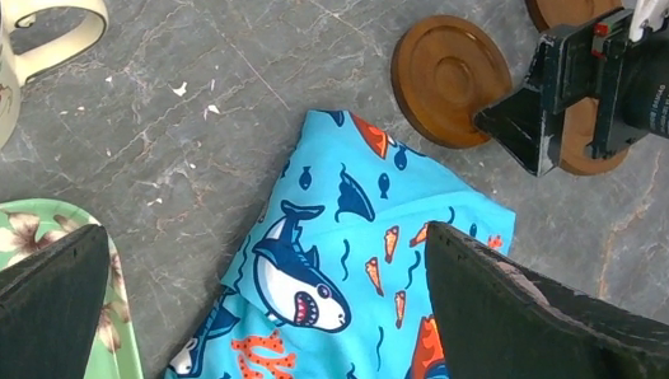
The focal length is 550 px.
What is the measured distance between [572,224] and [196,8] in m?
0.354

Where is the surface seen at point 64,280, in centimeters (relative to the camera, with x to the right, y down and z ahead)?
(-5.7, 1.9, 11.1)

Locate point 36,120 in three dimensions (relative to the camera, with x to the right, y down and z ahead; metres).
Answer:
(-0.180, -0.042, 0.311)

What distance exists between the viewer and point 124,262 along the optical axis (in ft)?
1.057

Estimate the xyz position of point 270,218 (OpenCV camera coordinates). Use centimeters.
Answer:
(-4.0, 1.7, 33.6)

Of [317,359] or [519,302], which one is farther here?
[317,359]

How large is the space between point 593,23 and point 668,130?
3.04 inches

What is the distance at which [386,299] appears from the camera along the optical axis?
1.147ft

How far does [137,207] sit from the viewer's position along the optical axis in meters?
0.331

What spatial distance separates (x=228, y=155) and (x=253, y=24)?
99 millimetres

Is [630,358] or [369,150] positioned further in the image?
[369,150]

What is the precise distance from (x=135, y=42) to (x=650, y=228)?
47.1 cm

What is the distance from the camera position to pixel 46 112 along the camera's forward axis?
0.314 metres

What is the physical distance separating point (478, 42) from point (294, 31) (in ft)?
0.525

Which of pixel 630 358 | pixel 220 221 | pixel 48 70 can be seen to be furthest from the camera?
pixel 220 221

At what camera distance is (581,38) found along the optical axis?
1.092ft

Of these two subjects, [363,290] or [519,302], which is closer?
[519,302]

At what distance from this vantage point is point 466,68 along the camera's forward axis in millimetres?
455

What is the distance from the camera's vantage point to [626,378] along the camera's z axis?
0.070 meters

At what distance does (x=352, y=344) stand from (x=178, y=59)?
0.213 m

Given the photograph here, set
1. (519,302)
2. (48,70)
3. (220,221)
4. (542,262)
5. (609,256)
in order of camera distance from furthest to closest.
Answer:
(609,256) > (542,262) > (220,221) > (48,70) > (519,302)

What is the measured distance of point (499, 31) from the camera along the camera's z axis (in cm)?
49.0

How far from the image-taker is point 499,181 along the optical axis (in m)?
0.461
